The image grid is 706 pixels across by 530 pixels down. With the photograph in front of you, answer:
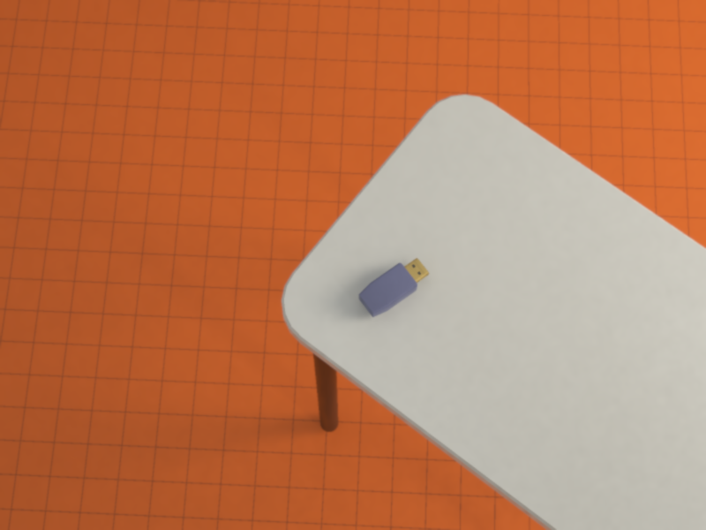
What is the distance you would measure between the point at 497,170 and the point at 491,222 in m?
0.022

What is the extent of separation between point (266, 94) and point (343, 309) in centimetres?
29.2

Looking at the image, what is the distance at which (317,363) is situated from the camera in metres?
0.534

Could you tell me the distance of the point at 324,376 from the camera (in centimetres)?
55.2

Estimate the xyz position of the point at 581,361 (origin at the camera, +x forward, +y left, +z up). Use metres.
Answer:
(0.471, -0.088, -0.037)

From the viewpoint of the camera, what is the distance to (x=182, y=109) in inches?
28.97

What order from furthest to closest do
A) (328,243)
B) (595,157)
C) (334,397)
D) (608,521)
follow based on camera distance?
(595,157) → (334,397) → (328,243) → (608,521)

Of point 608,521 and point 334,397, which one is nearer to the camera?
point 608,521

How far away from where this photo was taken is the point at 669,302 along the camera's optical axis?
479mm

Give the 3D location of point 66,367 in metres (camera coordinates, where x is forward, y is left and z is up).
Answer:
(0.684, 0.160, -0.057)

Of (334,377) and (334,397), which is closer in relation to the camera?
(334,377)

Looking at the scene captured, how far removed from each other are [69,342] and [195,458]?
99 mm

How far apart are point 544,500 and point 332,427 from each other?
0.223m

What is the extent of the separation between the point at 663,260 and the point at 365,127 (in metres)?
0.285

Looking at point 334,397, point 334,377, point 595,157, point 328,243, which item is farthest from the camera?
point 595,157

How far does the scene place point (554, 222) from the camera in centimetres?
49.0

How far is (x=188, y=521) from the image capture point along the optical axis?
0.657m

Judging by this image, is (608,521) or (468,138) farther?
(468,138)

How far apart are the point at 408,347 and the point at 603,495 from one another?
0.091 m

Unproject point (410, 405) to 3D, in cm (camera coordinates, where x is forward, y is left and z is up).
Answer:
(46.5, -2.2, -5.3)

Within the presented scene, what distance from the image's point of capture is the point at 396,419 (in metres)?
0.676

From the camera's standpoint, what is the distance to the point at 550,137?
0.731 meters

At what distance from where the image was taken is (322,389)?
578 millimetres
